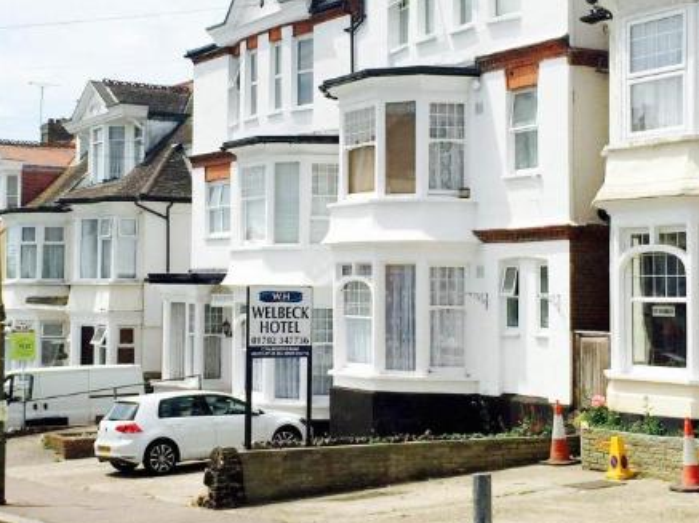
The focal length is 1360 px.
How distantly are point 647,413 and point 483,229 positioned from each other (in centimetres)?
565

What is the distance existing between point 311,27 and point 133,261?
37.5ft

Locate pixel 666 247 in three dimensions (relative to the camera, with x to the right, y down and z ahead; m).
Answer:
(4.84, -0.23, 21.08)

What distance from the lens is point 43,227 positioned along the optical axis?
46792 millimetres

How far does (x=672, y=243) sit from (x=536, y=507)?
5.29 meters

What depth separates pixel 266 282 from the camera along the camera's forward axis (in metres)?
32.8

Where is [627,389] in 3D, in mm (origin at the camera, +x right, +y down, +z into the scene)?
(4423, 2032, 21966)

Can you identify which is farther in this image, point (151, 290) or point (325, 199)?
point (151, 290)

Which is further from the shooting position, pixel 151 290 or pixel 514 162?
pixel 151 290

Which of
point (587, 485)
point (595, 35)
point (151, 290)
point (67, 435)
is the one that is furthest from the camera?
point (151, 290)

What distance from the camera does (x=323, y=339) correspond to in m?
31.5

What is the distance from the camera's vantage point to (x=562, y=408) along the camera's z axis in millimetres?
23829

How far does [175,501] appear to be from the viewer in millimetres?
21862

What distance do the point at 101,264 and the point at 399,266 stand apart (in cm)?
1776

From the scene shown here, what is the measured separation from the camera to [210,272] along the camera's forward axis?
36.6m

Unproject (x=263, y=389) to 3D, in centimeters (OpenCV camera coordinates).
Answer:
(-201, 297, 3172)

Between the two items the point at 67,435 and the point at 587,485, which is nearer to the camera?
the point at 587,485

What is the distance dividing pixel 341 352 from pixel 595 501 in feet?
31.9

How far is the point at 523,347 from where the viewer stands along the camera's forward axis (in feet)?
83.1

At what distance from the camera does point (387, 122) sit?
2667 centimetres

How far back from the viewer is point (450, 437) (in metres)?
23.8

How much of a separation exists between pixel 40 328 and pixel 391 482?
1040 inches

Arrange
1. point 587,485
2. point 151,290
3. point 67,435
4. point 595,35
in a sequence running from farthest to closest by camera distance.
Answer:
point 151,290 > point 67,435 > point 595,35 > point 587,485
